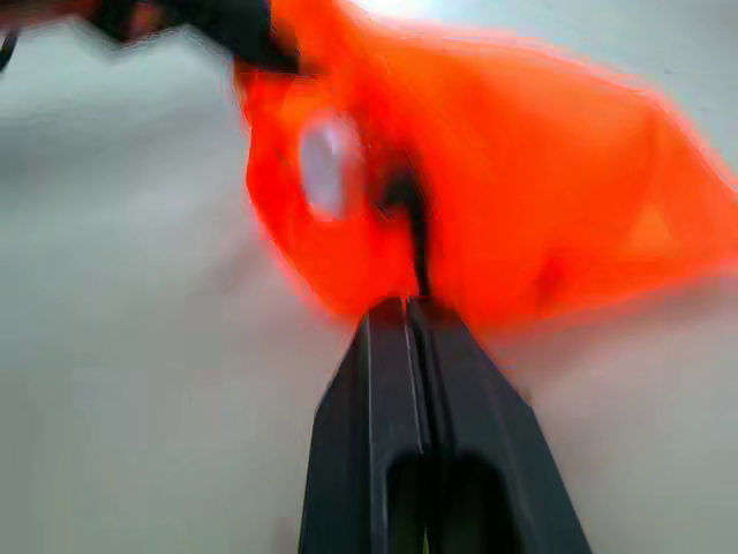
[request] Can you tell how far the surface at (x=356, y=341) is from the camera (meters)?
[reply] 0.073 meters
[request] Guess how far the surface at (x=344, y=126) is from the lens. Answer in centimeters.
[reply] 11.5 centimeters
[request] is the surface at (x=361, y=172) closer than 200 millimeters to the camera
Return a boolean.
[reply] true
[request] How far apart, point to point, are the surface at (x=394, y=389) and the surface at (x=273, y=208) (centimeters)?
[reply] 9.3 centimeters
